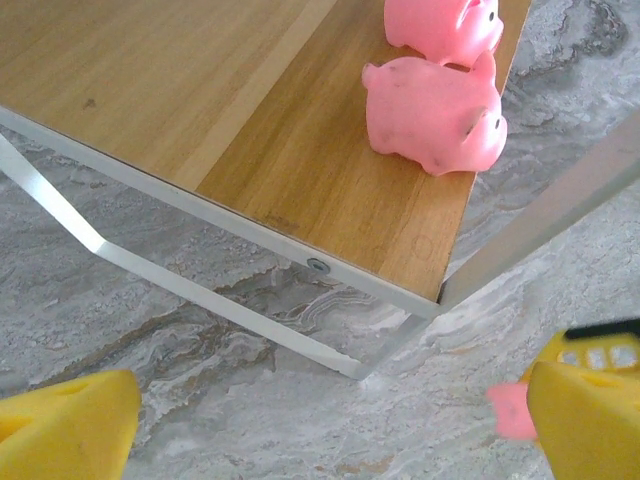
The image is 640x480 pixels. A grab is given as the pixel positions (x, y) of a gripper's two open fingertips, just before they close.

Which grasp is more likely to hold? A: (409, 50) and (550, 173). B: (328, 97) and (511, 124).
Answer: B

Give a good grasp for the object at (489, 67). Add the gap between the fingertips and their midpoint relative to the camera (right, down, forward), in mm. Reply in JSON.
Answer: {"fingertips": [[324, 125], [514, 133]], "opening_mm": 65, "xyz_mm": [32, -37, 130]}

